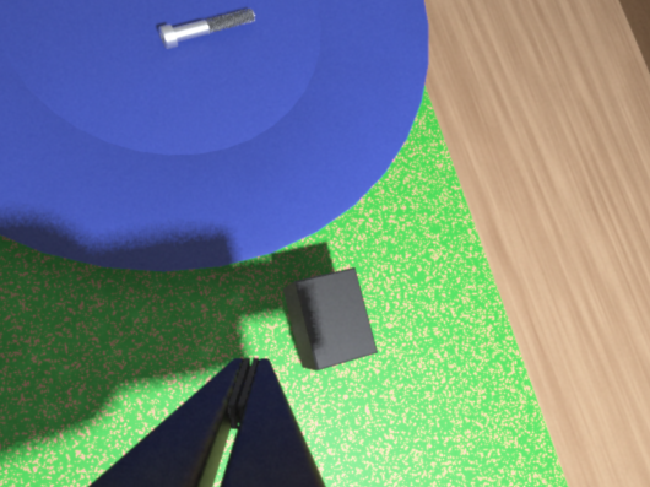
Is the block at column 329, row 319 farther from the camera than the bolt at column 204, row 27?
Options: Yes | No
No
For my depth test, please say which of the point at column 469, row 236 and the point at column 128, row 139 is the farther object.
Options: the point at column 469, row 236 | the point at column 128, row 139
the point at column 469, row 236
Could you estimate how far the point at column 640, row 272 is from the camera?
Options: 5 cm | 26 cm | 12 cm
26 cm
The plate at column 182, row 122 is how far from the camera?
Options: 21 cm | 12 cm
21 cm
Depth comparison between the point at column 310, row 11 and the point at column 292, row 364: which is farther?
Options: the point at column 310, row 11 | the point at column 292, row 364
the point at column 310, row 11
